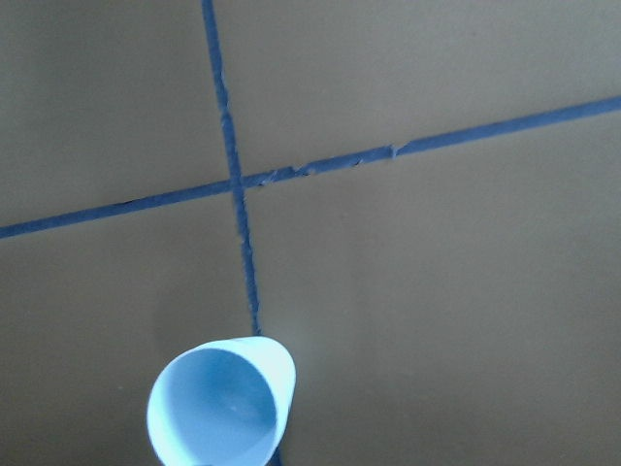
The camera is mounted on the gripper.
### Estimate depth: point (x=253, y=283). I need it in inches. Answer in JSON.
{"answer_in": 14.0}

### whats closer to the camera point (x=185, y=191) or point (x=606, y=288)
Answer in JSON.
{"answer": "point (x=606, y=288)"}

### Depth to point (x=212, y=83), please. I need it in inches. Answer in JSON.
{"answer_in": 14.6}

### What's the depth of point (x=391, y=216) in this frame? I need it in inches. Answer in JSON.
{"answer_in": 13.5}

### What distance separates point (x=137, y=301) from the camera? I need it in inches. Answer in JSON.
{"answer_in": 14.4}

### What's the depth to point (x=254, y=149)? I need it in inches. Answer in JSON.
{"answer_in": 14.2}

